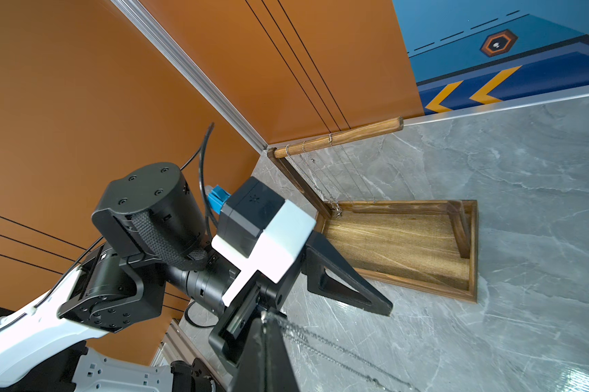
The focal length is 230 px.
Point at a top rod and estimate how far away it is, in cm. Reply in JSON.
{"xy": [338, 136], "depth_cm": 35.3}
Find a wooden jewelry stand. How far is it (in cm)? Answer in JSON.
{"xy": [406, 245], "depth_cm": 44.8}
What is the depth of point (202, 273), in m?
0.215
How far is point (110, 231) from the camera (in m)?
0.193
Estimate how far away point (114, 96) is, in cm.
68.3
